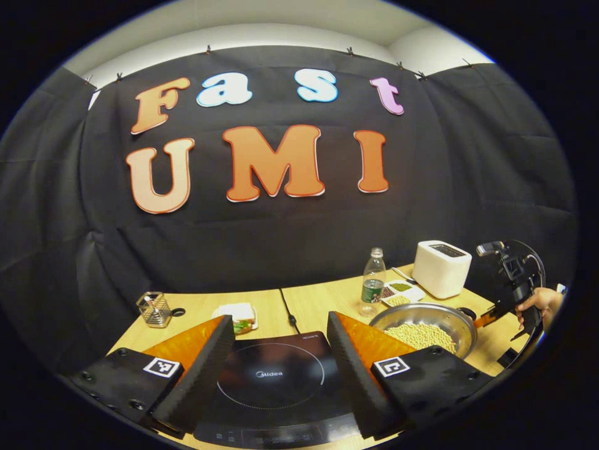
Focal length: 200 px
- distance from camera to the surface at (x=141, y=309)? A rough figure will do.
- 14 inches
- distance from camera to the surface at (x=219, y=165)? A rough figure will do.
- 24 inches
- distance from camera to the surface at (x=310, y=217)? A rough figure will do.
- 27 inches
